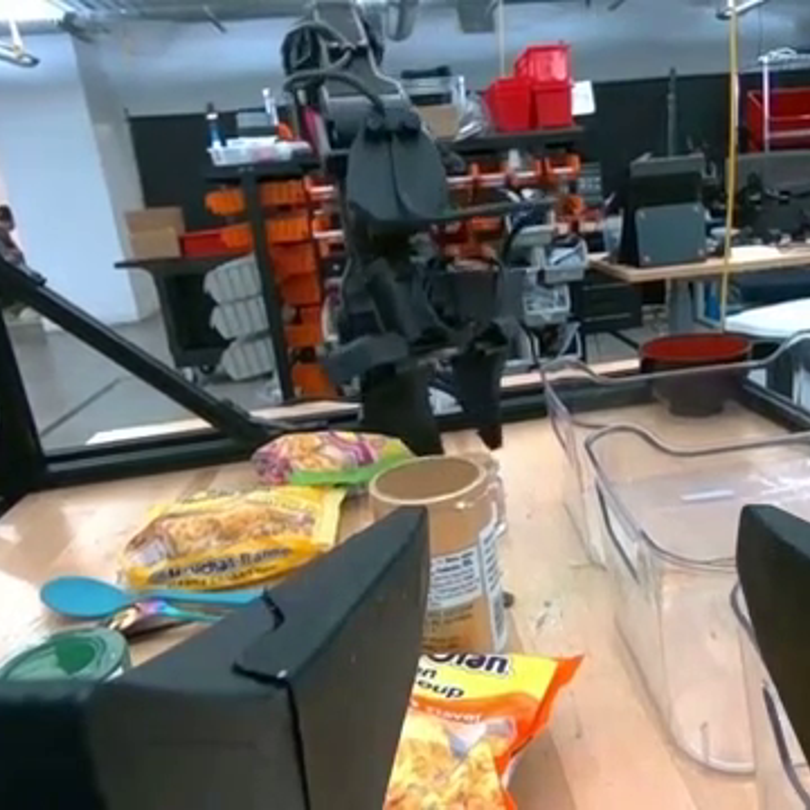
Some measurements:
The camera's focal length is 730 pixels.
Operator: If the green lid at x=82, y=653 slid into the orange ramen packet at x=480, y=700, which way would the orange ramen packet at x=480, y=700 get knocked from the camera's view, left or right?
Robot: right
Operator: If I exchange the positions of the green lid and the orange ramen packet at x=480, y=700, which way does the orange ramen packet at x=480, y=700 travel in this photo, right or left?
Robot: left
